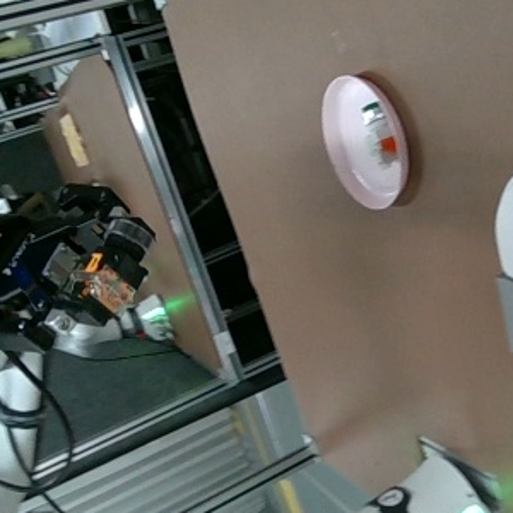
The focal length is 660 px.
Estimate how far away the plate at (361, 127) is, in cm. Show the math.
Actual size ≈ 18.3 cm
Edges: (343, 76), (387, 207)
Apparent size = sqrt((387 - 343)^2 + (207 - 76)^2) = 138 px
Distance from the camera = focal length * actual size / apparent size = 660 * 18.3 / 138 = 87.5 cm
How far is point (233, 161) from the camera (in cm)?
140.1
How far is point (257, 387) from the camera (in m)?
2.368
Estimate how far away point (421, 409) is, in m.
1.079
